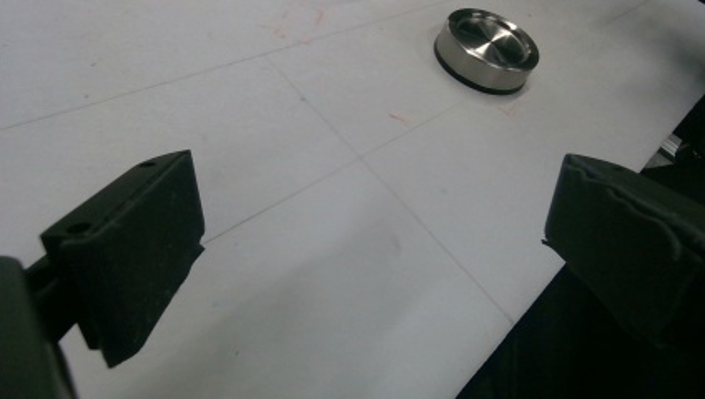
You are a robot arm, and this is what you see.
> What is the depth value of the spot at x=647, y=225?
Close to 6.2cm.
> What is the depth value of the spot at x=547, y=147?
Close to 23.5cm.
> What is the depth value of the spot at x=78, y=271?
Close to 5.4cm.
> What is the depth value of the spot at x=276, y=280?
Close to 14.7cm.
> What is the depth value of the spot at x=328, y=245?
Close to 16.1cm.
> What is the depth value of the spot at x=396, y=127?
Close to 21.2cm.
